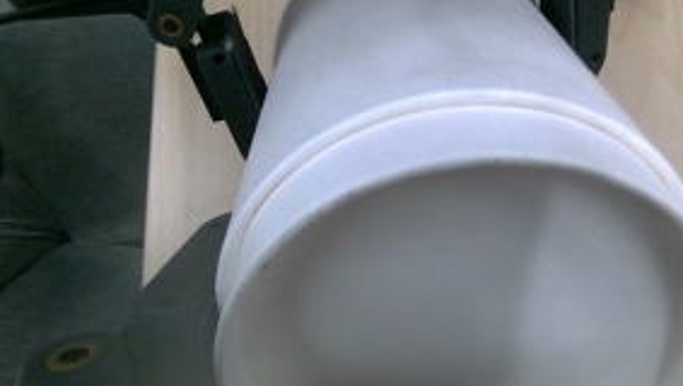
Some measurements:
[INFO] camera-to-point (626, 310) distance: 2.6 inches.
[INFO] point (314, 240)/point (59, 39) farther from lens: Point (59, 39).
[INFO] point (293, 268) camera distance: 2.6 inches.
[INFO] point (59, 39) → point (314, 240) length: 15.9 inches.
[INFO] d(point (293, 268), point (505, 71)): 1.4 inches.
